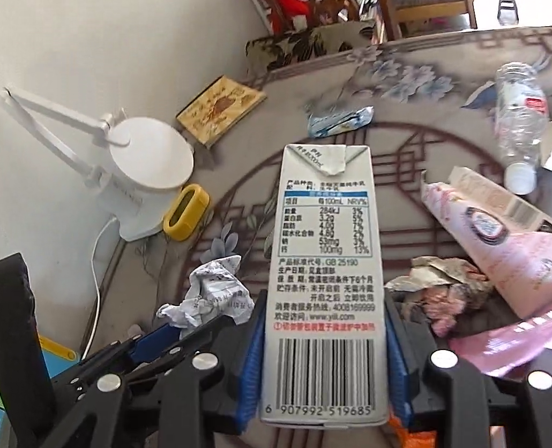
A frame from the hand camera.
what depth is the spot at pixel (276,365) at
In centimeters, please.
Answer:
9.0
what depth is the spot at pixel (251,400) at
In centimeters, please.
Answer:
7.5
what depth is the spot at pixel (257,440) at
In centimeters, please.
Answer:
27.1
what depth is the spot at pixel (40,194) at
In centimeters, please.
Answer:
46.4
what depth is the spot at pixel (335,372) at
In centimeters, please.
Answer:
8.5
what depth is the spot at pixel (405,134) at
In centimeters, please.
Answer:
38.8
